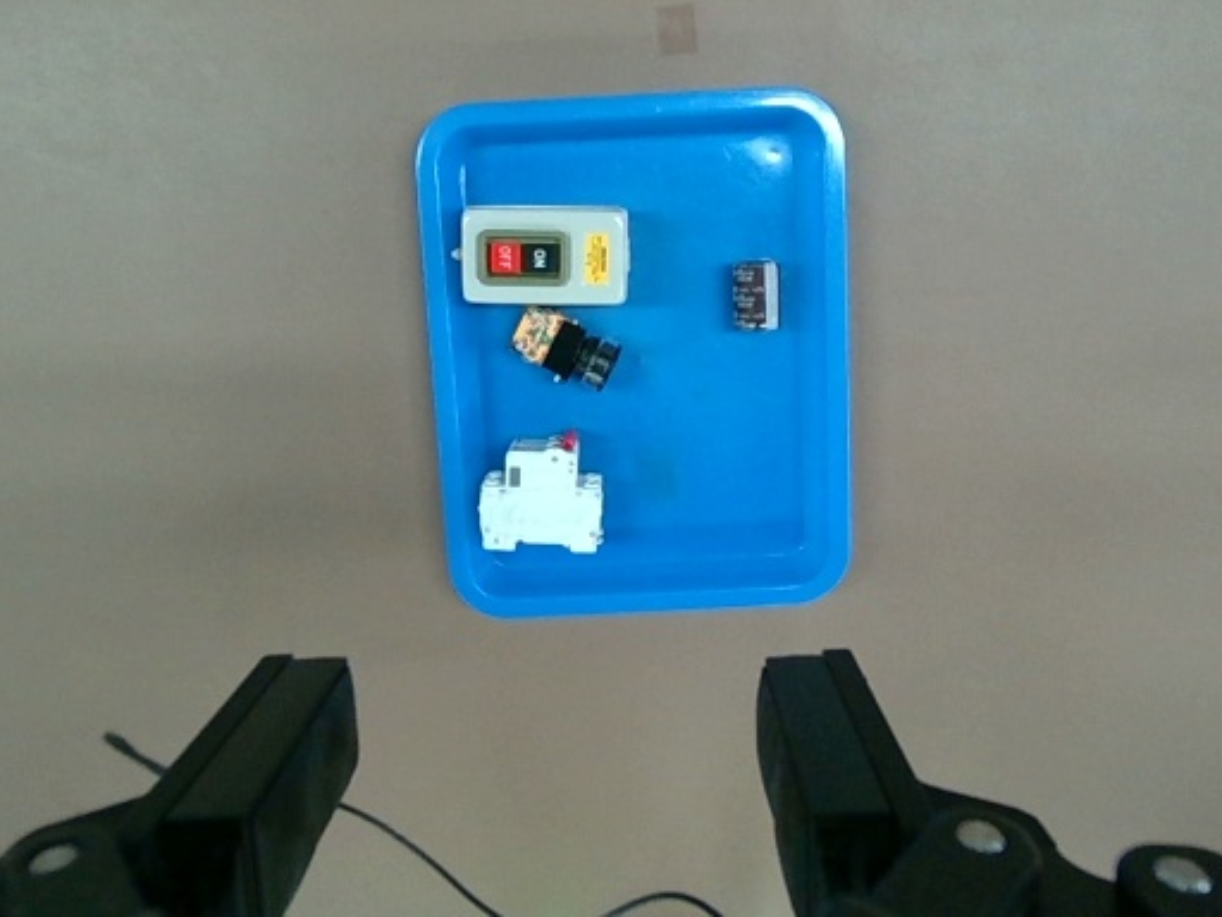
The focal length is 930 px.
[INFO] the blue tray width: 26.2 centimeters
